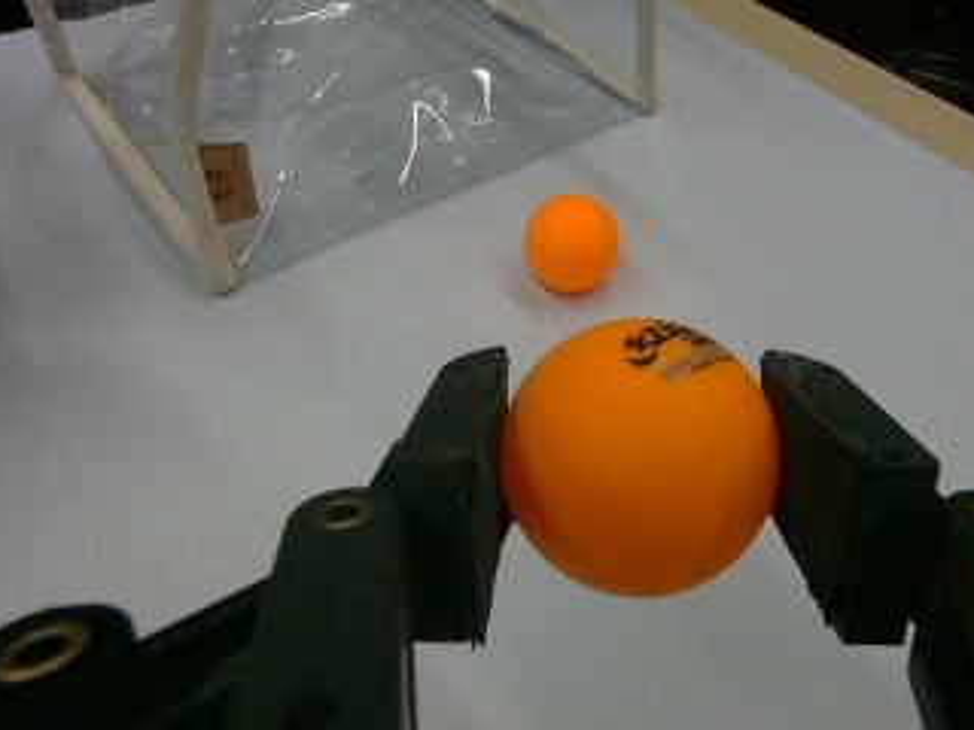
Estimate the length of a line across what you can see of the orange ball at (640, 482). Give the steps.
Actual size ≈ 3.4 cm
Edge pixels: (640, 317), (640, 594)
Size in pixels = 594 − 317 = 277 px
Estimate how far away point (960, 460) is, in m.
0.243
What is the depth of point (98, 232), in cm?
29.3
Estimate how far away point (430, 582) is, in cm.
7.1
